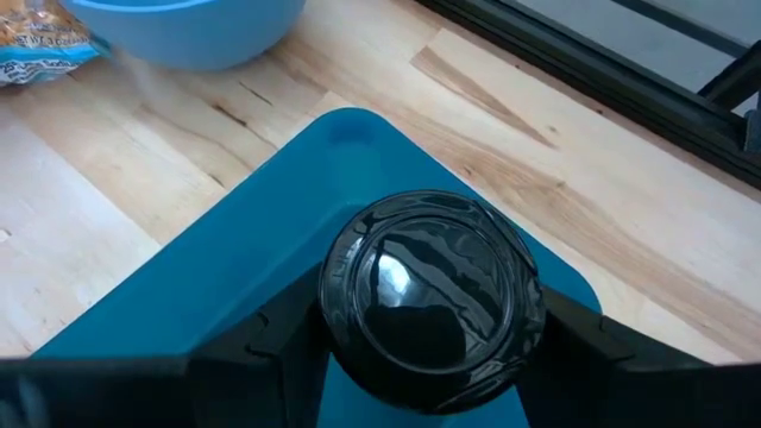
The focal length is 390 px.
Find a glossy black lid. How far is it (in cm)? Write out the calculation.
Location: (434, 297)
Edge pixels: (330, 333), (535, 269)
Size in pixels = √((535 - 330)² + (333 - 269)²) = 215 px
Actual size ≈ 4.3 cm
Distance = focal length × actual size / size in pixels = 390 × 4.3 / 215 = 7.8 cm
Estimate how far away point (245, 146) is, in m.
0.226
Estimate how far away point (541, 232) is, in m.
0.207
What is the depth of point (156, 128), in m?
0.230
